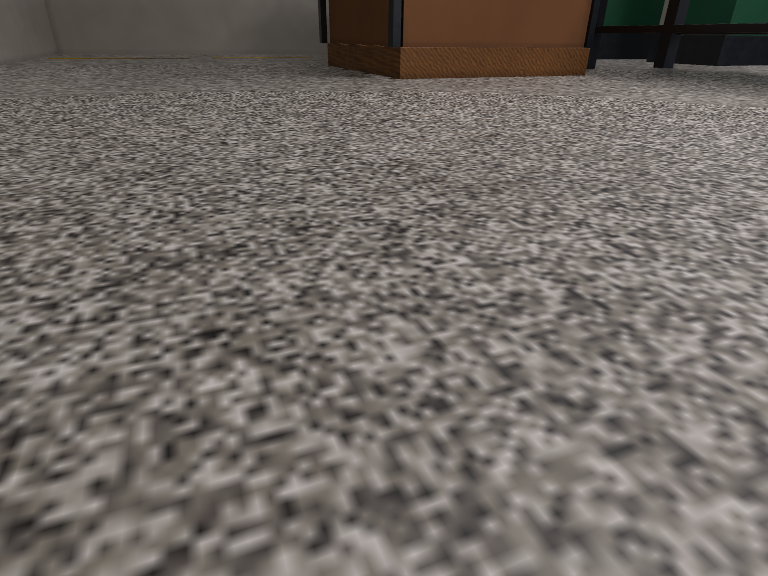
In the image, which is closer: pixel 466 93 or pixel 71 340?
pixel 71 340

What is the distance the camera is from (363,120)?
3.891 feet

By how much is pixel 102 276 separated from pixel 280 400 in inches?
9.36

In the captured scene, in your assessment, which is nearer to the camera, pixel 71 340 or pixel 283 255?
pixel 71 340

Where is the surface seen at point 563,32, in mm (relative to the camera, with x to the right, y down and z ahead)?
(966, -1374, 2600)

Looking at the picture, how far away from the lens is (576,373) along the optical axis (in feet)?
0.976

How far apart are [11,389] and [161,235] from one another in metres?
0.243

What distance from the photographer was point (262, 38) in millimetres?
5226

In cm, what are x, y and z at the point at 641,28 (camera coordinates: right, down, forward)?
(153.8, -155.0, 288.6)

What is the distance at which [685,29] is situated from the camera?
8.675 feet

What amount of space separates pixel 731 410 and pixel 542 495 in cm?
13.5

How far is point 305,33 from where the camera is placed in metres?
5.362

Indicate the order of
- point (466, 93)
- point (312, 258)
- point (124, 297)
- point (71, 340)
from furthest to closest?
point (466, 93)
point (312, 258)
point (124, 297)
point (71, 340)

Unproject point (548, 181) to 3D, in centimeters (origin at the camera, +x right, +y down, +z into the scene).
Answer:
(23.7, -15.4, 69.7)

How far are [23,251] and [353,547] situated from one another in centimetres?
44.0

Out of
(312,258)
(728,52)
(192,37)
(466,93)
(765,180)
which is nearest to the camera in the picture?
(312,258)

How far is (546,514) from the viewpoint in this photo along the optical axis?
0.209m

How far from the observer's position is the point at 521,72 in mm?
2586

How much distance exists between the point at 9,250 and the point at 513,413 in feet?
1.565

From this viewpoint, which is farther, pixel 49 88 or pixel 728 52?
pixel 728 52

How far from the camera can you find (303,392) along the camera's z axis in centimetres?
27.9

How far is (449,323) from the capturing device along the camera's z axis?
348mm

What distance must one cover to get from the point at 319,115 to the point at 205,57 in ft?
12.477
